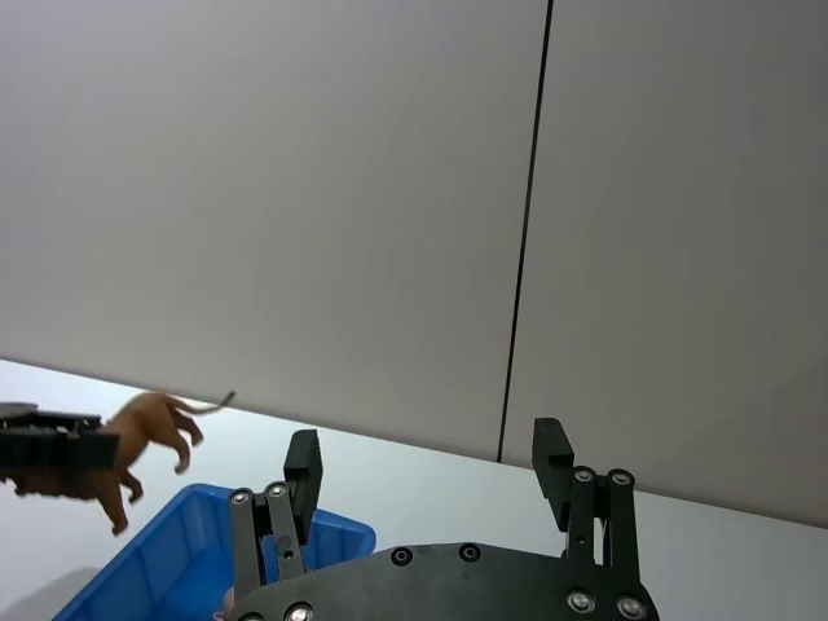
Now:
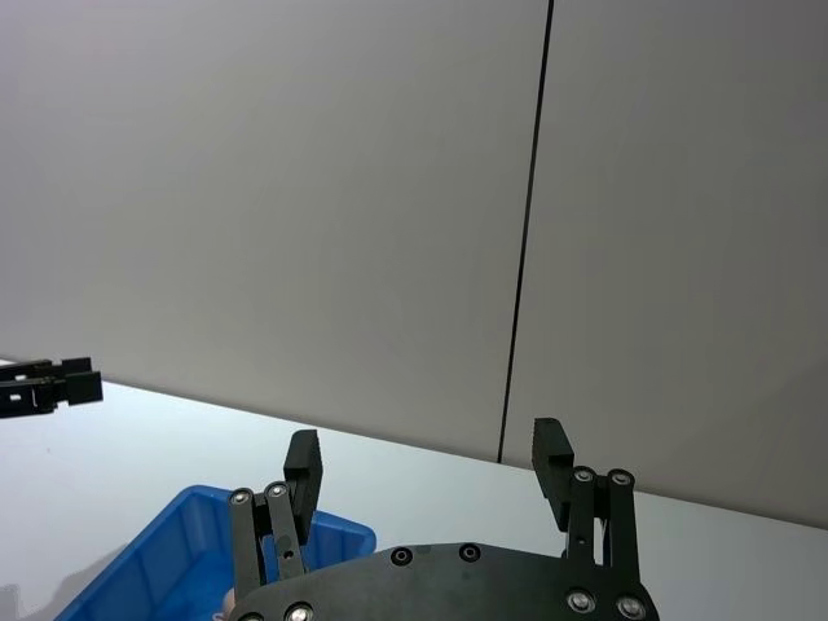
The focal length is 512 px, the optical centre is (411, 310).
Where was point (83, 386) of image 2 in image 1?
moved
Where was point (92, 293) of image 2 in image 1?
[93, 292]
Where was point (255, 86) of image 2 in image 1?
[255, 85]
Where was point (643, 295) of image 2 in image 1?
[643, 294]
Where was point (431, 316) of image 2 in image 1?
[431, 315]
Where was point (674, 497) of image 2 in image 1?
[675, 496]
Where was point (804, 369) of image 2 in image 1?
[805, 367]
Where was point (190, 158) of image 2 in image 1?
[191, 157]
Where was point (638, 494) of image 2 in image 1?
[639, 494]
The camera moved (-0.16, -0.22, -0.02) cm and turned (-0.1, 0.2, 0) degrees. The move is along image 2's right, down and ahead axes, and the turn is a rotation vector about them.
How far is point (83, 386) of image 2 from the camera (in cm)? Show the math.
In image 1: it moved, so can't triangulate
Estimated depth ≈ 30.5 cm
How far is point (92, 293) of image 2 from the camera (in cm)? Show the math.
In image 1: (93, 292)
Lens distortion: small
Without the rotation = (93, 292) rotated by (0.1, -0.2, 0) degrees = (90, 291)
Parallax in x = 90 - 92 = -2 px, too small to triangulate
Estimated depth ≈ 68.7 cm
